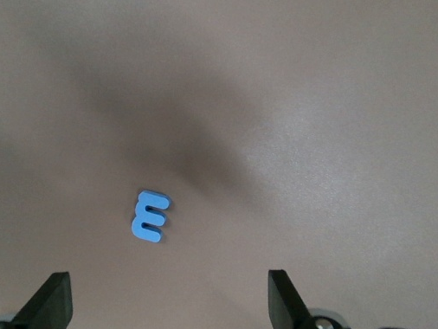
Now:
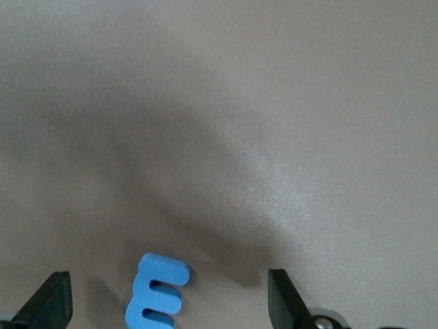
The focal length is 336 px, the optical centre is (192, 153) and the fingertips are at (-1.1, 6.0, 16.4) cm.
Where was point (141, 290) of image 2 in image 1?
[141, 212]
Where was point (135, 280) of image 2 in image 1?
[136, 206]
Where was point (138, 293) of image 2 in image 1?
[138, 214]
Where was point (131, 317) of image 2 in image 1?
[134, 227]
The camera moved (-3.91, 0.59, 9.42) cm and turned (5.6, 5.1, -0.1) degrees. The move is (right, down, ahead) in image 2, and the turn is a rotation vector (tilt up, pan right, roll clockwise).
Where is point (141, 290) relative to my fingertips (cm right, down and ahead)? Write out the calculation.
Match in image 1: (141, 212)
Lens distortion: small
Without the rotation = (141, 212) rotated by (-5.6, -5.1, 0.1) degrees = (108, 248)
Parallax in y = 248 - 290 = -42 px
Pixels from centre = 248 - 153 = 95 px
Depth = (focal length * move down - pixels from centre * move ahead) / parallax = (336 * 0.59 - 95 * 9.42) / (-42) = (198.24 - 894.9) / (-42) = -696.66 / (-42) = 16.6 cm
Right of the camera = (x - centre x) * depth / focal length = (141 - 192) * 16.6 / 336 = -2.5 cm
Down from the camera = (y - centre y) * depth / focal length = (290 - 153) * 16.6 / 336 = 6.8 cm
Offset = (right, down, depth) - fingertips = (-2.5, 6.8, 16.6) - (-1.1, 6.0, 16.4) = (-1.4, 0.8, 0.2) cm
Between the fingers? yes
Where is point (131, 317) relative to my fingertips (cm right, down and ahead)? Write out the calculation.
Match in image 1: (134, 227)
Lens distortion: small
Without the rotation = (134, 227) rotated by (-5.6, -5.1, 0.1) degrees = (100, 264)
Parallax in y = 264 - 317 = -53 px
Pixels from centre = 264 - 153 = 111 px
Depth = (focal length * move down - pixels from centre * move ahead) / parallax = (336 * 0.59 - 111 * 9.42) / (-53) = (198.24 - 1045.62) / (-53) = -847.38 / (-53) = 16.0 cm
Right of the camera = (x - centre x) * depth / focal length = (131 - 192) * 16.0 / 336 = -2.9 cm
Down from the camera = (y - centre y) * depth / focal length = (317 - 153) * 16.0 / 336 = 7.8 cm
Offset = (right, down, depth) - fingertips = (-2.9, 7.8, 16.0) - (-1.1, 6.0, 16.4) = (-1.8, 1.8, -0.4) cm
Between the fingers? no
